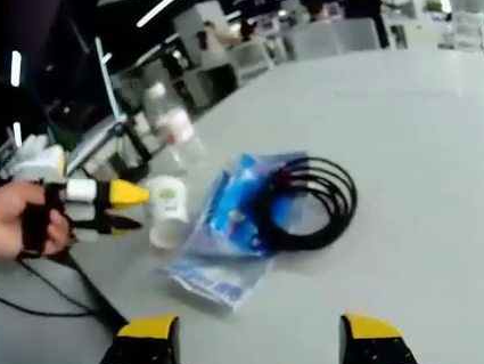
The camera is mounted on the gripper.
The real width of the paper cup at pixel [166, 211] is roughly 1.8 inches.
